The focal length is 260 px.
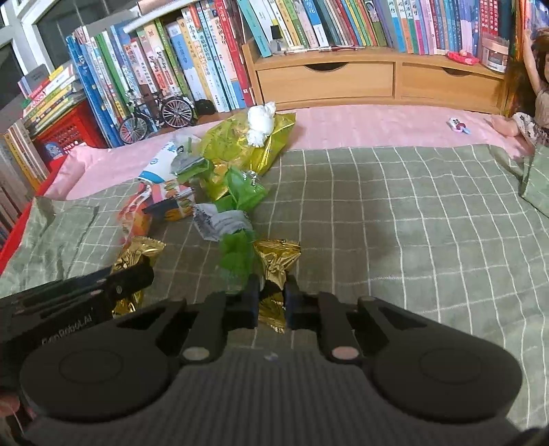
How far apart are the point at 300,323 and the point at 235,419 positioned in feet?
0.175

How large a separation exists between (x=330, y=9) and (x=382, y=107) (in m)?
0.201

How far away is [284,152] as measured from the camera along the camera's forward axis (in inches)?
12.53

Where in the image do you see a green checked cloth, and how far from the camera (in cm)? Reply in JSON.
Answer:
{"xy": [395, 240], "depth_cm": 20.4}

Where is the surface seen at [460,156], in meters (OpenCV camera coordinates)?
(0.241, -0.080, 0.254)

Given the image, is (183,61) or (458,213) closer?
(458,213)

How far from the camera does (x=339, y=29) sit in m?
0.346

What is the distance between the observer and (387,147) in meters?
0.289

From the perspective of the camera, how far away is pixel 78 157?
0.447 metres

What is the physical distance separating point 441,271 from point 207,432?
0.209 metres

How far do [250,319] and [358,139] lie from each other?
0.290 m

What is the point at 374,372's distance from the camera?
1.82 inches

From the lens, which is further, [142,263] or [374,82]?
[374,82]

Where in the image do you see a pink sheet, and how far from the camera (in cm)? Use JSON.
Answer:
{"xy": [376, 124], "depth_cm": 32.8}

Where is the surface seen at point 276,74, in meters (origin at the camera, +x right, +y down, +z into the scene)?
(0.007, -0.240, 0.375)

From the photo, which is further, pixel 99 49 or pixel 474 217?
pixel 99 49

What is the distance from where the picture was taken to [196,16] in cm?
31.7

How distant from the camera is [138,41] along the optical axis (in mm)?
338

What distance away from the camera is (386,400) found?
0.126 feet
